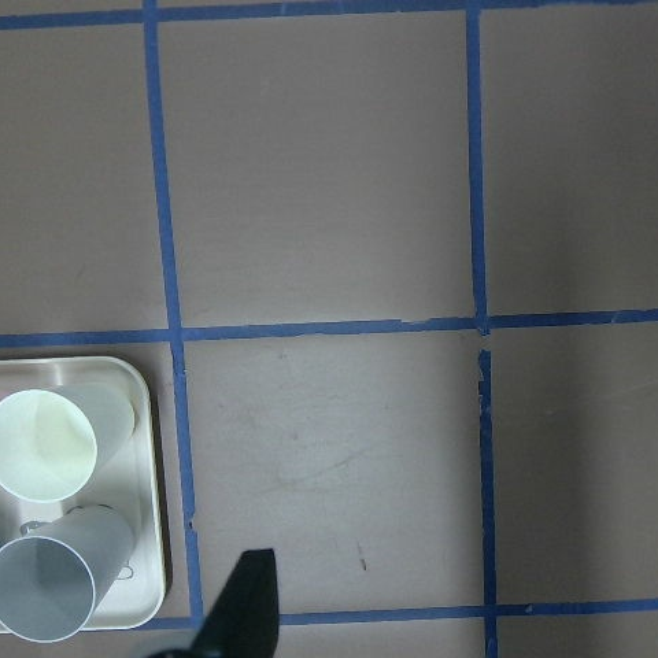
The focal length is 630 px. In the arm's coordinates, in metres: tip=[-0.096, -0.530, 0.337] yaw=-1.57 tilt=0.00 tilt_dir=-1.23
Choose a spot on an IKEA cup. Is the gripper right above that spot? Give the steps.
IKEA cup: pixel (50, 576)
Spot straight below the gripper: (432, 359)
Offset right in the image ≈ -0.281 m
Offset up in the image ≈ -0.150 m
Image right, in the arm's axes = (cos(yaw), sin(yaw)) = (cos(-1.57), sin(-1.57)) = (0.001, -1.000)
Image up, in the arm's axes = (-sin(yaw), cos(yaw)) = (1.000, 0.001)
Move = offset right × image right + offset up × image up = -0.281 × (0.001, -1.000) + (-0.150) × (1.000, 0.001) = (-0.150, 0.281) m
Goal = tip + move = (-0.096, -0.530) + (-0.150, 0.281) = (-0.246, -0.249) m
Length of the move = √((-0.150)² + 0.281²) = 0.319 m
Lined up (within 0.02 m)? 0.319 ≥ 0.02, so no
